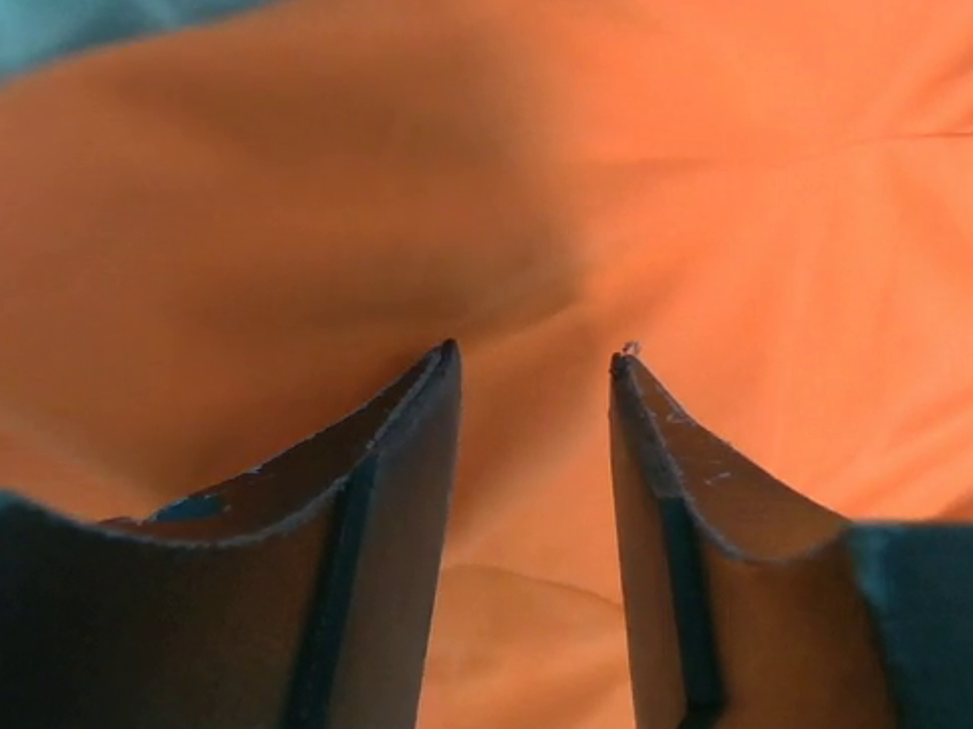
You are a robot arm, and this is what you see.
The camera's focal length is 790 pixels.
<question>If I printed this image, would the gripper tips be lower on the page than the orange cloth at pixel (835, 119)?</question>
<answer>Yes.</answer>
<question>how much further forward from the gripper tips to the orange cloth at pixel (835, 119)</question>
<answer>Still 7.3 centimeters.</answer>
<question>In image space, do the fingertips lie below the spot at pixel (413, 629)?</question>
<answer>No.</answer>
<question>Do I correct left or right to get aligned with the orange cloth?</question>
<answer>Should be right.</answer>
